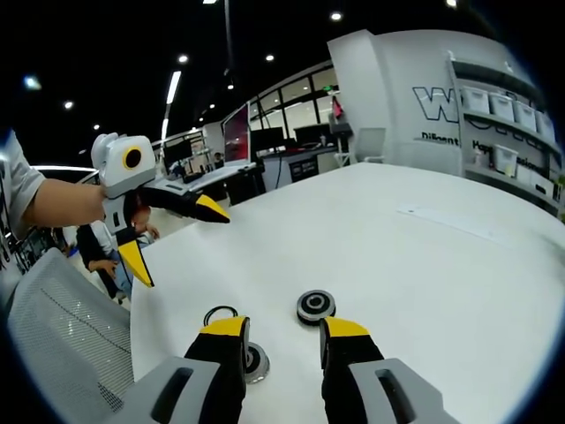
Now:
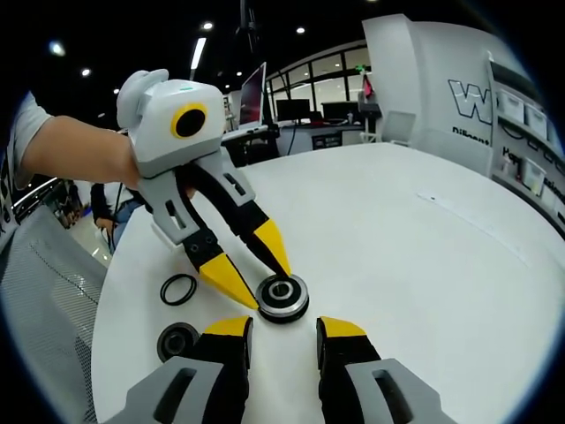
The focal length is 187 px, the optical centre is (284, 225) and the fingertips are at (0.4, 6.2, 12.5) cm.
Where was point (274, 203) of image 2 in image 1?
[269, 234]
